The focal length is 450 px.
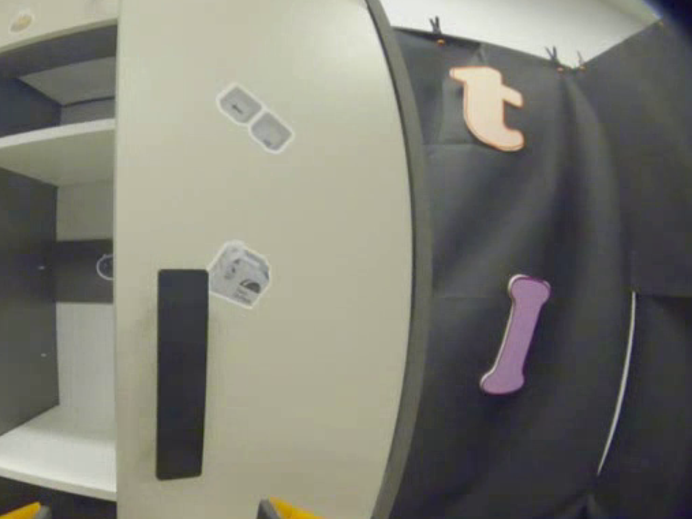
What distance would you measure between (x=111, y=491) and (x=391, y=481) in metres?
0.301

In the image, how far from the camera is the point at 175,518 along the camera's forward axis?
28.4cm

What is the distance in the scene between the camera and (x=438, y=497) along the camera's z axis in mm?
931

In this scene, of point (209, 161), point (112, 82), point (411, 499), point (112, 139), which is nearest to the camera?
point (209, 161)

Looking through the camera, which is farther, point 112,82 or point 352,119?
point 112,82

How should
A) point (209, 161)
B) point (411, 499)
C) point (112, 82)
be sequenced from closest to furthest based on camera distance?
1. point (209, 161)
2. point (112, 82)
3. point (411, 499)

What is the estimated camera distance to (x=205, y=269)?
0.944 ft

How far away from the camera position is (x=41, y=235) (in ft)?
1.832

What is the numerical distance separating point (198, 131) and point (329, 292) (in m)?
0.177

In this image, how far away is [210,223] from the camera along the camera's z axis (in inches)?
12.42

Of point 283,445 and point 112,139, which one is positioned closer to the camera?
point 283,445

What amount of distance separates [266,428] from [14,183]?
1.680 feet

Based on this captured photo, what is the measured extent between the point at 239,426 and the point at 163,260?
0.161 metres

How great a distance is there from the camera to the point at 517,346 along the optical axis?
95.2 cm

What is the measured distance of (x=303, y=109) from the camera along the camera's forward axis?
0.365 m

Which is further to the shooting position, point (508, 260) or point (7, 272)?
point (508, 260)

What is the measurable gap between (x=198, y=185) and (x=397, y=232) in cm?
17.2

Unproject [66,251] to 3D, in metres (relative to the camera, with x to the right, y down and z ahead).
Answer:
(-0.455, -0.028, 0.616)

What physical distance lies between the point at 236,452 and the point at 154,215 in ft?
0.733

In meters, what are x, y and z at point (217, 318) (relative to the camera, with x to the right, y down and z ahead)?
(-0.095, 0.050, 0.312)

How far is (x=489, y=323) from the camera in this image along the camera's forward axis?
0.947 m

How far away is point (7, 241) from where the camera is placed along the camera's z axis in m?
0.465

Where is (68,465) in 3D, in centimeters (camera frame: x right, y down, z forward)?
(-31.7, 28.3, 39.0)
